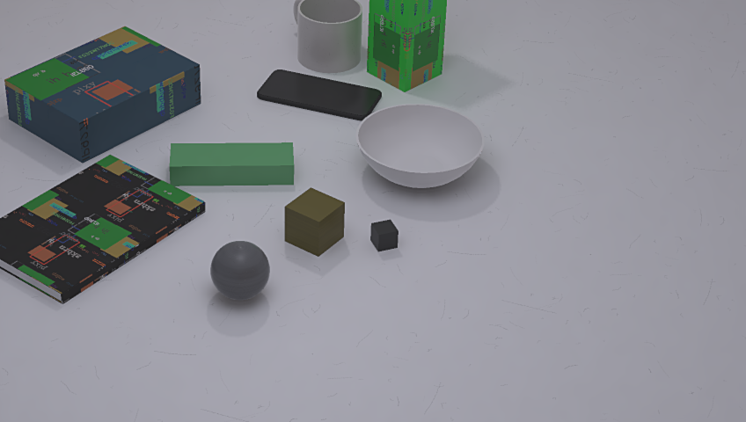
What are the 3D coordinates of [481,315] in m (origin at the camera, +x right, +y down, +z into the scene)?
(0.122, 0.117, 1.792)

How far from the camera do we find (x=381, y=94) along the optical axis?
2163 millimetres

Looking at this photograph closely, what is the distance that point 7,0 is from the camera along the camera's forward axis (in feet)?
7.74

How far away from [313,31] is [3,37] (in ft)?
1.48

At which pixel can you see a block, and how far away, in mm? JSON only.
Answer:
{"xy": [383, 235], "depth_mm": 1871}

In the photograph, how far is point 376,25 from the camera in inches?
85.38

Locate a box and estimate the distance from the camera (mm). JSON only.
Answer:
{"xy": [103, 93], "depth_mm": 2035}

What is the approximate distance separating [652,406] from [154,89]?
0.78m

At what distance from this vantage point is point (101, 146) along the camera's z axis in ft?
6.65

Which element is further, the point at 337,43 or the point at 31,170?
the point at 337,43

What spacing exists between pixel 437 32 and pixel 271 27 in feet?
0.91

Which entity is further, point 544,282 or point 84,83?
point 84,83

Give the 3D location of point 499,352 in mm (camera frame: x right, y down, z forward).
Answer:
(137, 154, 1740)

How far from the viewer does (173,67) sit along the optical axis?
2.10 m

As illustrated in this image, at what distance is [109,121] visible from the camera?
201.8cm

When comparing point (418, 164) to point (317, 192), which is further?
point (418, 164)

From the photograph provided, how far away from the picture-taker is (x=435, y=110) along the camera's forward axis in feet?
6.75

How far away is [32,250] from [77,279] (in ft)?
0.26

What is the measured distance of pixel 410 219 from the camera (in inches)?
76.32
